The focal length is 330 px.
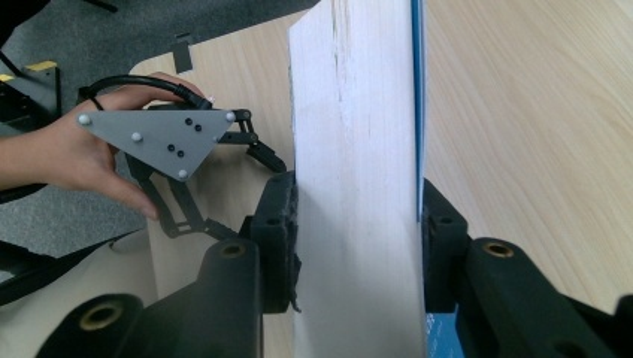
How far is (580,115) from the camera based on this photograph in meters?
0.334

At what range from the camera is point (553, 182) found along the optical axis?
1.030 ft

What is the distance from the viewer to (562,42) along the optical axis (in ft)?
1.191

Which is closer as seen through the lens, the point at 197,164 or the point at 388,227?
the point at 388,227

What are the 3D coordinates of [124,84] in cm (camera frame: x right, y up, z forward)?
(-14.1, 6.9, 23.7)

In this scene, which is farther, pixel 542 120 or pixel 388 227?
pixel 542 120

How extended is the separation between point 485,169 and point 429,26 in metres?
0.186

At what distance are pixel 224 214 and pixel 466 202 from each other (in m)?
0.242

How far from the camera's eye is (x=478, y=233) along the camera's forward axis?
305 mm

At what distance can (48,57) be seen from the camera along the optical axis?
51.91 inches

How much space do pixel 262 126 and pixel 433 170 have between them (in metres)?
0.190

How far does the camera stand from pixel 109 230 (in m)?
1.080

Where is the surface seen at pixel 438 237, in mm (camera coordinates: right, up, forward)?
(29, -14, 77)

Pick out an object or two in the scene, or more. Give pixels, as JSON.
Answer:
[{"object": "blue-covered book", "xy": [357, 149]}]

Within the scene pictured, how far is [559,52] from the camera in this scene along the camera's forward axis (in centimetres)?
36.0

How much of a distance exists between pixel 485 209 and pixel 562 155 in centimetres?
9.8

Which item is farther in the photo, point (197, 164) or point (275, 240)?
point (197, 164)

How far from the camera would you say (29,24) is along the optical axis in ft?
4.548
